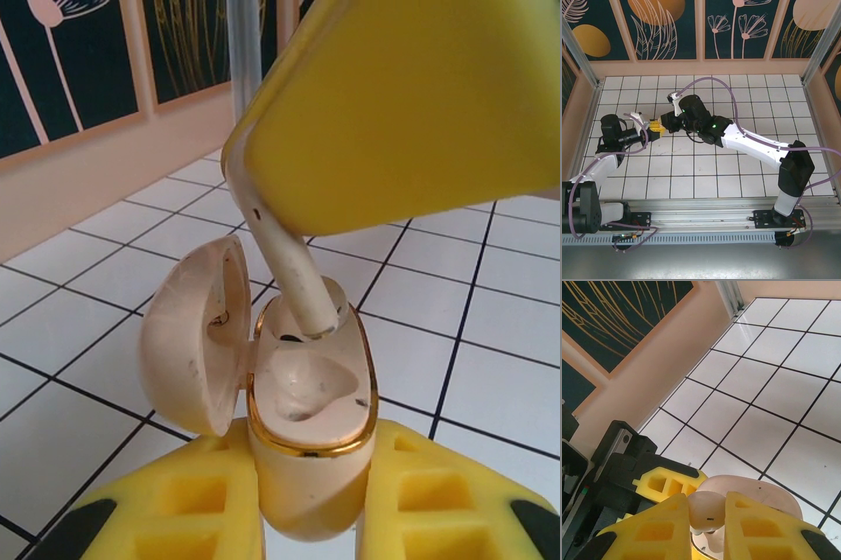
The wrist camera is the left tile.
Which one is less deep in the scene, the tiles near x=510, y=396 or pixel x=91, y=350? tiles near x=510, y=396
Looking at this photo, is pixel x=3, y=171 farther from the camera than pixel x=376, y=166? yes
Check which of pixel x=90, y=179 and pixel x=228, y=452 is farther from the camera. pixel x=90, y=179
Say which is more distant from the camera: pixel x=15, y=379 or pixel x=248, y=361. pixel x=15, y=379
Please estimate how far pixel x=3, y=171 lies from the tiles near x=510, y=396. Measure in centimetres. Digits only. 56.0
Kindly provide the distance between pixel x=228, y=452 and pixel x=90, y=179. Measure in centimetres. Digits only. 63.1
